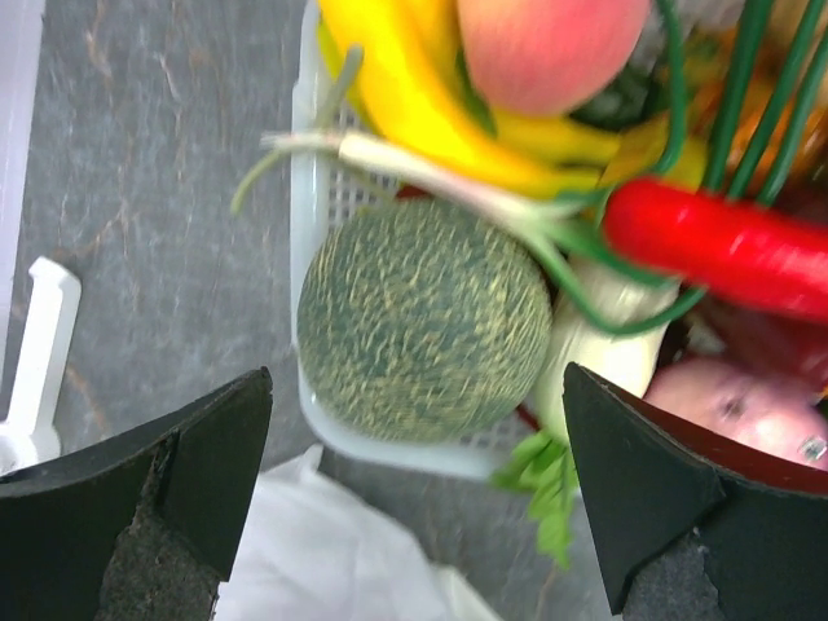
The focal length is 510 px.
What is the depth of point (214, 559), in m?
0.107
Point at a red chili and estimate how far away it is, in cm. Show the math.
Location: (763, 259)
Opposite edges: (709, 289), (736, 201)
Size in pixels = √((736 - 709)² + (289 - 201)²) = 92 px
Physical size ≈ 3.0 cm
Depth = focal length · physical size / size in pixels = 510 · 3.0 / 92 = 16.6 cm
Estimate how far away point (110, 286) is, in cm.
43.0
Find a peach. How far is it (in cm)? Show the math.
Location: (538, 54)
Opposite edges: (466, 57), (628, 57)
Size in pixels = 628 - 466 = 162 px
Physical size ≈ 6.4 cm
Depth = focal length · physical size / size in pixels = 510 · 6.4 / 162 = 20.1 cm
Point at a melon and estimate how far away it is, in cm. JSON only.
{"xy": [423, 317], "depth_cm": 19.4}
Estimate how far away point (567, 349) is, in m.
0.240
